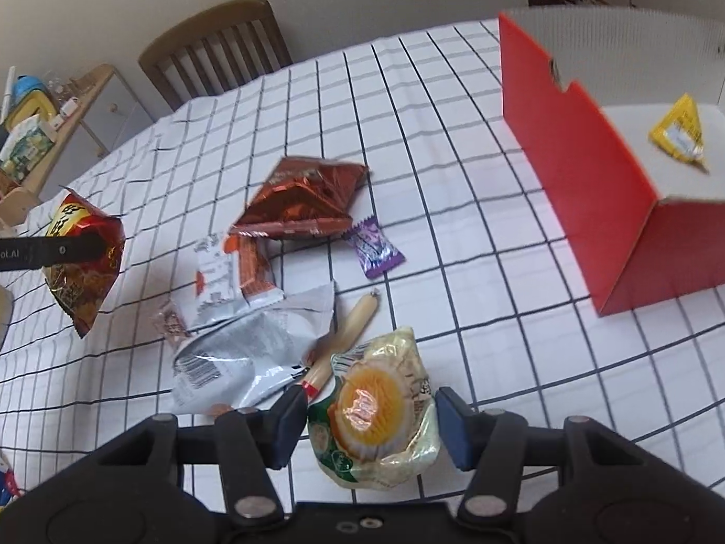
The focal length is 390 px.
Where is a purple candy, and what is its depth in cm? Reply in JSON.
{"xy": [376, 251], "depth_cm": 26.8}
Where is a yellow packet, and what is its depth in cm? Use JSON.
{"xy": [680, 130], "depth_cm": 22.3}
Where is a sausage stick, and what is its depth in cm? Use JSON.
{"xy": [342, 337], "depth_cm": 24.4}
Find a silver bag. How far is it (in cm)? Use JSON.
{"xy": [255, 350], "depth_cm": 24.2}
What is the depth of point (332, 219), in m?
0.25
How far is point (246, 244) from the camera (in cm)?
27.1
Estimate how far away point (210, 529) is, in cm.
4.8
